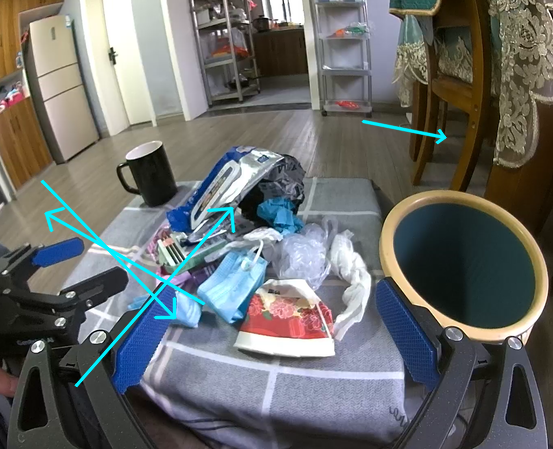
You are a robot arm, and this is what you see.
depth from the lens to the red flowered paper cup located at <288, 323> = 23.1 cm
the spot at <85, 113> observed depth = 202.1 cm
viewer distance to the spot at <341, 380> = 19.6 cm
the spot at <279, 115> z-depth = 166.5 cm
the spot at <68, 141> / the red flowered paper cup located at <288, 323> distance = 295.9 cm
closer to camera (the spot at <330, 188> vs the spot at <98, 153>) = The spot at <330, 188>
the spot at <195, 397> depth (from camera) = 19.3 cm
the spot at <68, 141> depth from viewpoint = 189.1 cm
